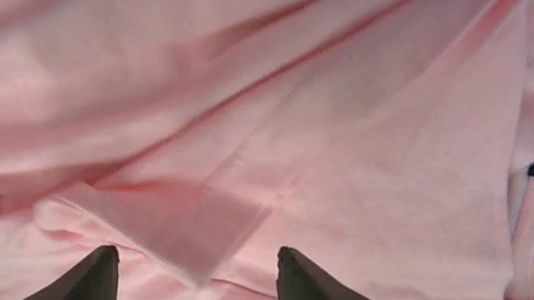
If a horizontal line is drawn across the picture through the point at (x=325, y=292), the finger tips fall above it.
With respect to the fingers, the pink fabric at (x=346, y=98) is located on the right.
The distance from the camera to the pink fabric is 6in.
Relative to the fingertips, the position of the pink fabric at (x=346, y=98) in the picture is higher.
